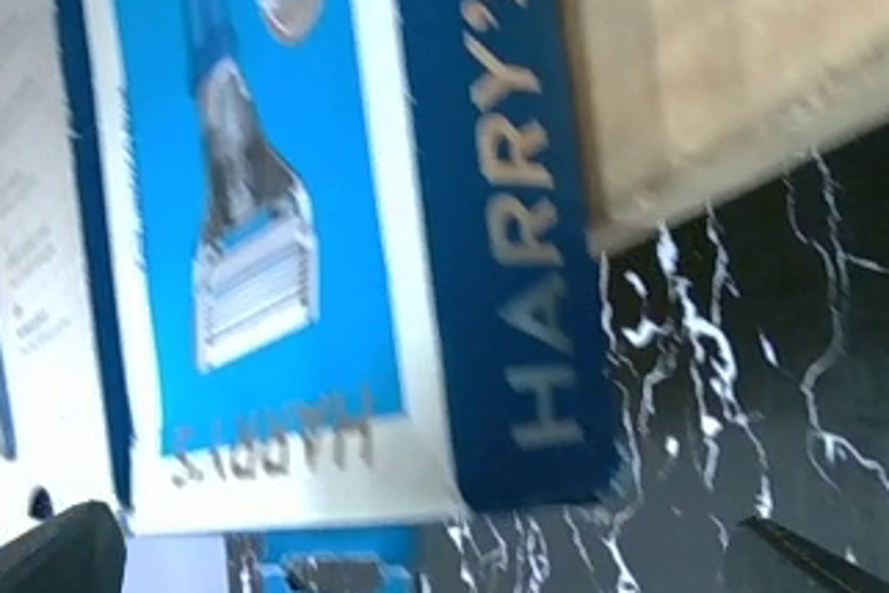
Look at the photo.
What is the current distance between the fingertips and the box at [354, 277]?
4.4 centimeters
